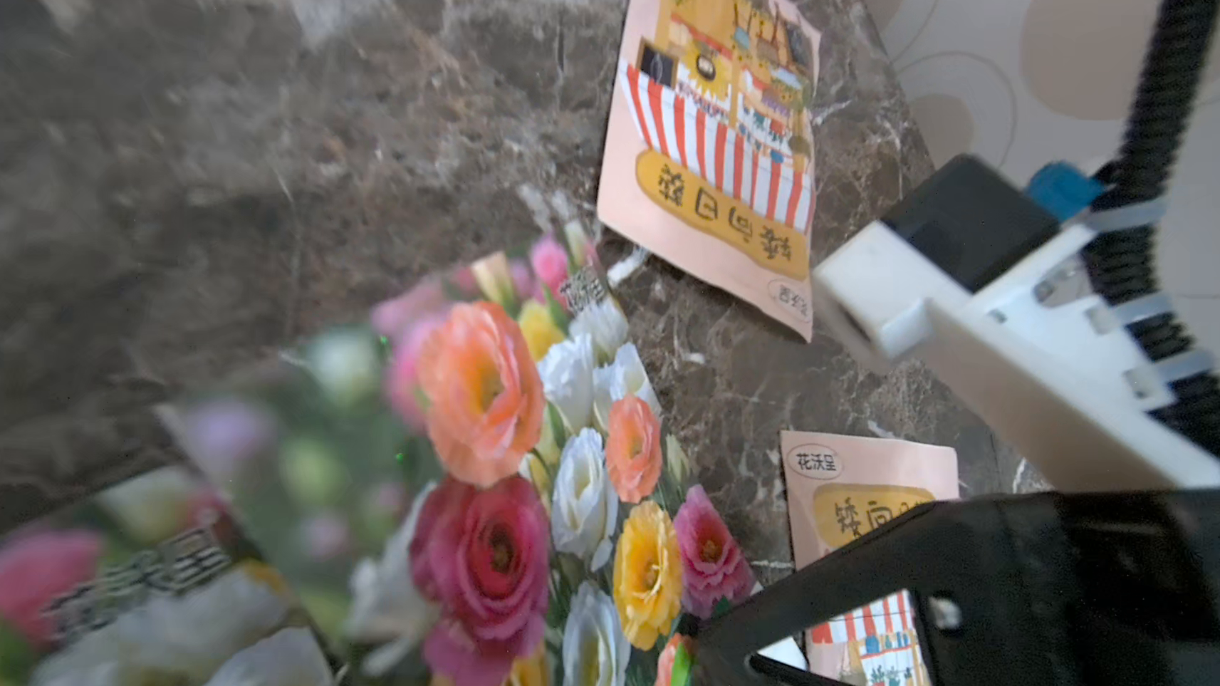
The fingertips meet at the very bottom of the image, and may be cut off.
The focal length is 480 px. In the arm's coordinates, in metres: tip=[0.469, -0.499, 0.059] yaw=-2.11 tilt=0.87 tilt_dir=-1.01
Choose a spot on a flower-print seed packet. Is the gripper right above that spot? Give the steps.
Flower-print seed packet: pixel (111, 673)
Going straight down, the gripper lands at: (553, 672)
Error right in the image ≈ -0.077 m
Error up in the image ≈ 0.004 m
Image right, in the arm's axes = (cos(yaw), sin(yaw)) = (cos(-2.11), sin(-2.11)) = (-0.513, -0.858)
Image up, in the arm's axes = (-sin(yaw), cos(yaw)) = (0.858, -0.513)
Move = error right × image right + error up × image up = -0.077 × (-0.513, -0.858) + 0.004 × (0.858, -0.513) = (0.043, 0.064) m
Target = tip + move = (0.469, -0.499) + (0.043, 0.064) = (0.512, -0.435) m
Length of the move = √(0.043² + 0.064²) = 0.077 m
Lined up (within 0.02 m)? 0.077 ≥ 0.02, so no
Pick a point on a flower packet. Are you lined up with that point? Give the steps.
Flower packet: pixel (709, 157)
Going straight down, the gripper lands at: (553, 672)
Error right in the image ≈ 0.080 m
Error up in the image ≈ 0.169 m
Image right, in the arm's axes = (cos(yaw), sin(yaw)) = (cos(-2.11), sin(-2.11)) = (-0.513, -0.858)
Image up, in the arm's axes = (-sin(yaw), cos(yaw)) = (0.858, -0.513)
Move = error right × image right + error up × image up = 0.080 × (-0.513, -0.858) + 0.169 × (0.858, -0.513) = (0.104, -0.155) m
Target = tip + move = (0.469, -0.499) + (0.104, -0.155) = (0.573, -0.654) m
Length of the move = √(0.104² + (-0.155)²) = 0.187 m
Lined up (within 0.02 m)? 0.187 ≥ 0.02, so no
